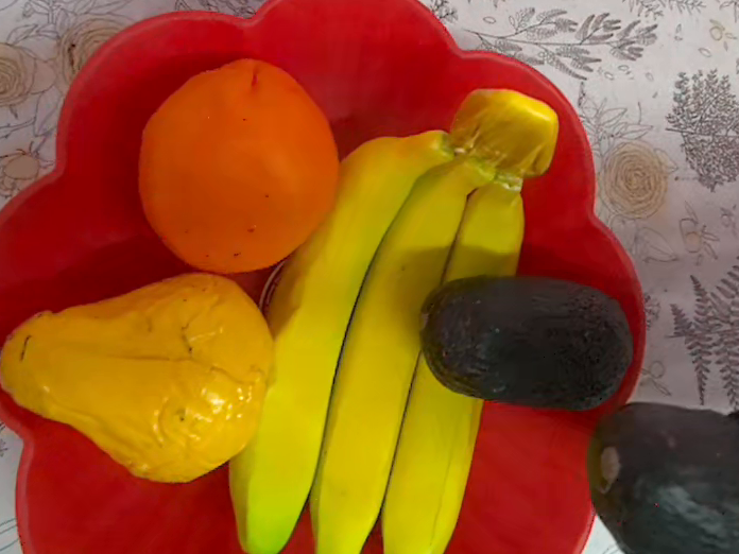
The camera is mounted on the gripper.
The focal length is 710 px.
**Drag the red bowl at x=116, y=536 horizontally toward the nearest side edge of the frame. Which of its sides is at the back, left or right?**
right

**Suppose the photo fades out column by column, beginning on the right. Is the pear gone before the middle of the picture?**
no

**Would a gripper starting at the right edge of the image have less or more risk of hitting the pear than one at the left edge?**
less

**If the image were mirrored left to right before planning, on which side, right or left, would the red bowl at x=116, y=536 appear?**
right

